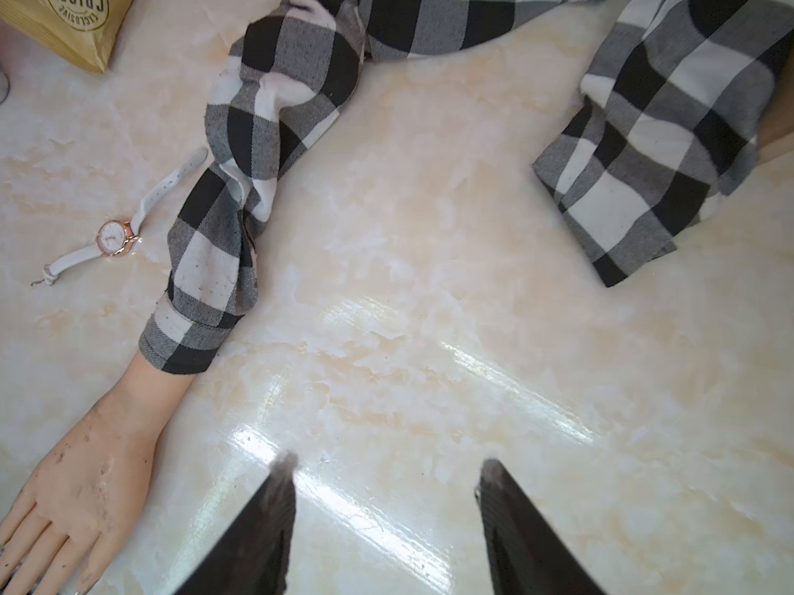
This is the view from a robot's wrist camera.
Prompt: Along the approach vector, what's the offset from the TCP to the whole watch seen at (115,237)?
[A] 48.4 cm
[B] 23.4 cm
[C] 99.9 cm
Response: [B] 23.4 cm

Prompt: Which side would I find the whole watch seen at (115,237) on relative to my fingers, left or right?
[A] right
[B] left
Response: [B] left

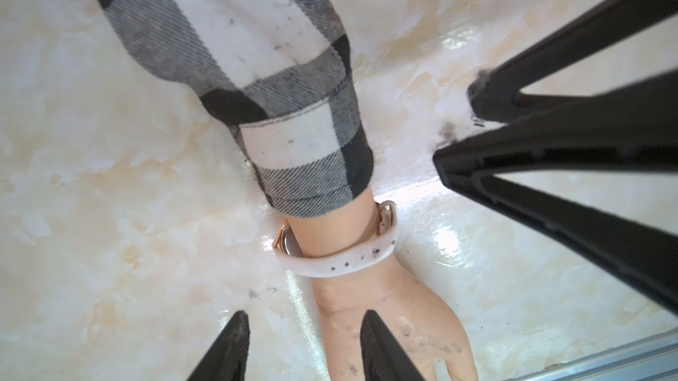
Prompt: Along the approach vector, what's the offset from the TCP to the watch seen at (342,264)?
Response: 2.8 cm.

Prompt: Which side would I find the watch seen at (342,264) on relative to my fingers, left or right?
[A] right
[B] left
Response: [A] right

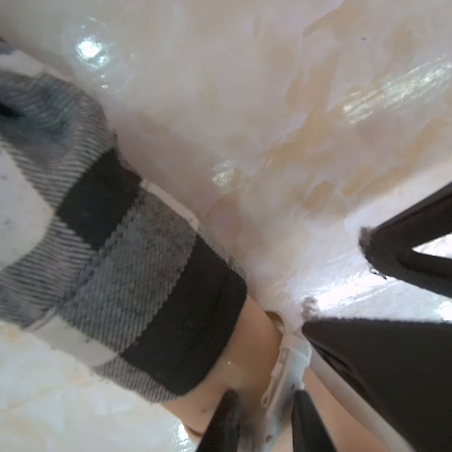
Prompt: Along the approach vector, what's the offset from the TCP to the watch seen at (283,376)?
Response: 0.9 cm.

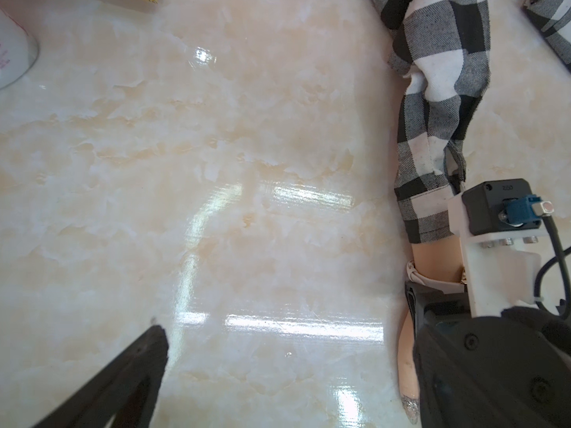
Prompt: Along the approach vector, what's the offset from the TCP to the checked sleeve seen at (438,142)?
[A] 23.6 cm
[B] 10.4 cm
[C] 15.7 cm
[D] 6.9 cm
Response: [C] 15.7 cm

